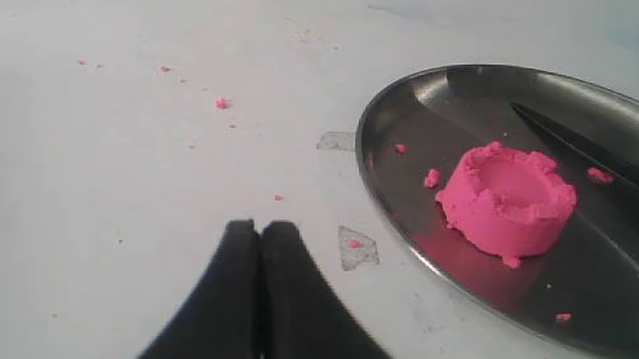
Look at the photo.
the pink dough at (506, 199) left or right of hand: right
the black knife at (590, 150) left or right of hand: right
the steel plate at (429, 107) left or right of hand: right
approach-axis distance from fingertips to the pink dough at (506, 199): 20.5 cm
end effector advance needed to reach the black knife at (590, 150): 29.7 cm
